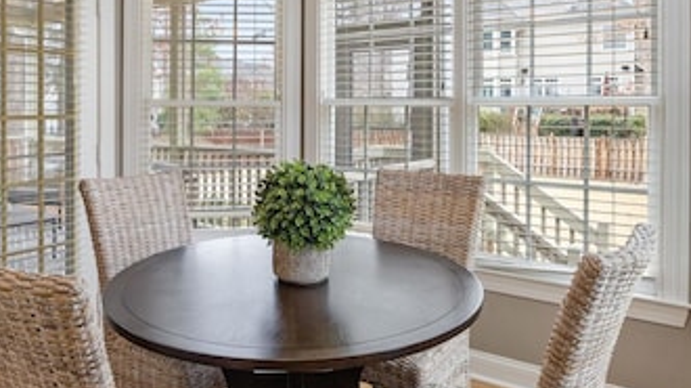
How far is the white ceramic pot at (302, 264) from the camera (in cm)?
178.7
